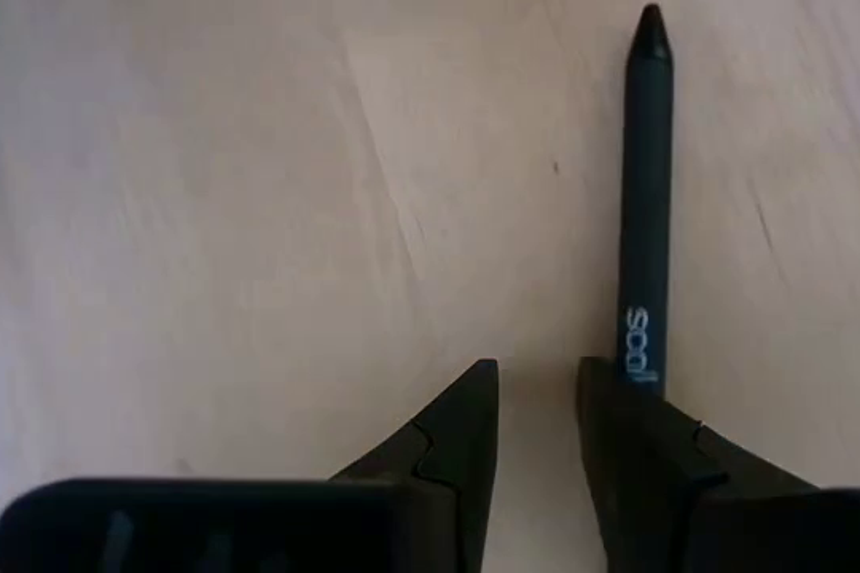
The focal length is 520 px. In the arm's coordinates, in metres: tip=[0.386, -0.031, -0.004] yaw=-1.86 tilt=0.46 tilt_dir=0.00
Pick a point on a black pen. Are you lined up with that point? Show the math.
Black pen: pixel (648, 190)
Spot straight below the gripper: (542, 380)
Gap right in the image ≈ 0.023 m
Gap up in the image ≈ 0.039 m
Image right, in the arm's axes = (cos(yaw), sin(yaw)) = (cos(-1.86), sin(-1.86)) = (-0.285, -0.958)
Image up, in the arm's axes = (-sin(yaw), cos(yaw)) = (0.958, -0.285)
Move = gap right × image right + gap up × image up = 0.023 × (-0.285, -0.958) + 0.039 × (0.958, -0.285) = (0.031, -0.033) m
Target = tip + move = (0.386, -0.031) + (0.031, -0.033) = (0.417, -0.064) m
Distance to move = √(0.031² + (-0.033)²) = 0.045 m
Lined up (within 0.02 m)? 0.045 ≥ 0.02, so no
